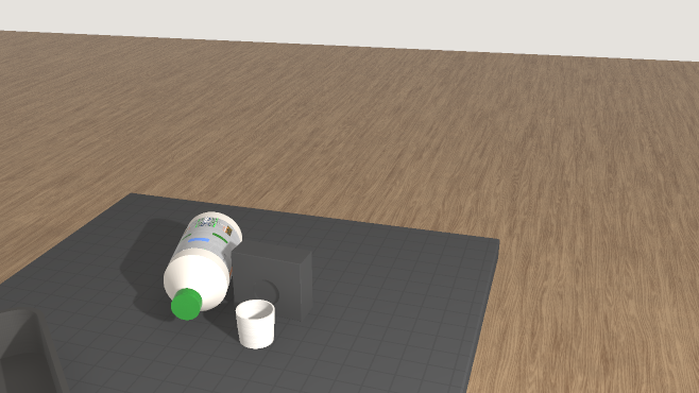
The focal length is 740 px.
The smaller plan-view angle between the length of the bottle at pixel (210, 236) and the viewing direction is 1 degree.
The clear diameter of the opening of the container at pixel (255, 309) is 1.4 in.
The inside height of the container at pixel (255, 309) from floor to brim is 1.3 in.
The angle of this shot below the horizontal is 23 degrees.
